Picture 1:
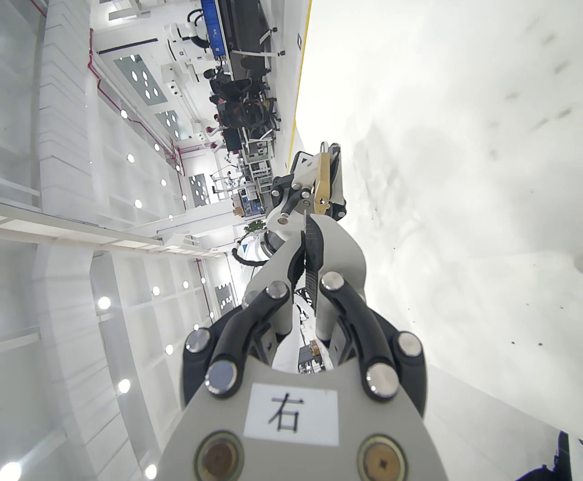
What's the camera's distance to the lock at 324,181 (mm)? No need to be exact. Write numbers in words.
One hundred eighty-two millimetres.
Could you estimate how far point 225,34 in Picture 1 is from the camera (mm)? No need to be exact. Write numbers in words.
Two thousand four hundred seventy-six millimetres.
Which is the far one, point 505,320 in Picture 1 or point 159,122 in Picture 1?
Point 159,122 in Picture 1.
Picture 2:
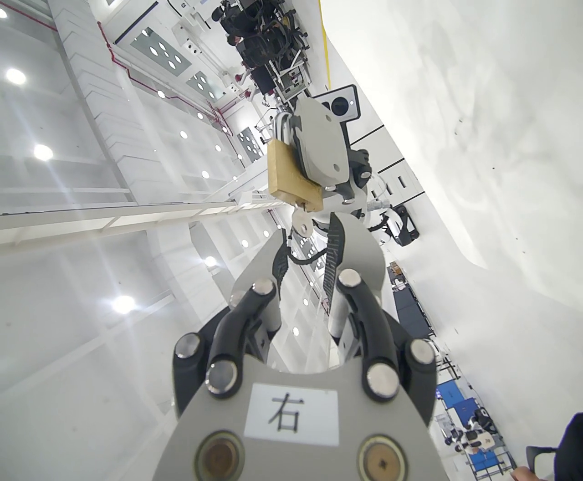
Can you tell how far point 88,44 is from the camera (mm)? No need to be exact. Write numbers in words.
Three thousand two hundred sixty-eight millimetres.
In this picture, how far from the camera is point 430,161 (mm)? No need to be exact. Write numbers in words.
Three hundred sixty-three millimetres.
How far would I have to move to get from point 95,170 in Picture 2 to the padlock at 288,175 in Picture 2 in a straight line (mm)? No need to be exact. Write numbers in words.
Four thousand eighty-five millimetres.
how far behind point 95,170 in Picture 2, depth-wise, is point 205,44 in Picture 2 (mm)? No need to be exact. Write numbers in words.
One thousand three hundred eight millimetres.
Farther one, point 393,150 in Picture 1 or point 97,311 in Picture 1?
Point 97,311 in Picture 1.
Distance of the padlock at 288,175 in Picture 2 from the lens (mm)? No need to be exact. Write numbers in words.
One hundred twenty-one millimetres.
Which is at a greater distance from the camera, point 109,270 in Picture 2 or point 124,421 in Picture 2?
Point 109,270 in Picture 2.
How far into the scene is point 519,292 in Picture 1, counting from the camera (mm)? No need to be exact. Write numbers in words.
One hundred sixty millimetres.
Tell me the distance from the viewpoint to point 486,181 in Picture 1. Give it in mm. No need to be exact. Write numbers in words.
One hundred fifty-eight millimetres.
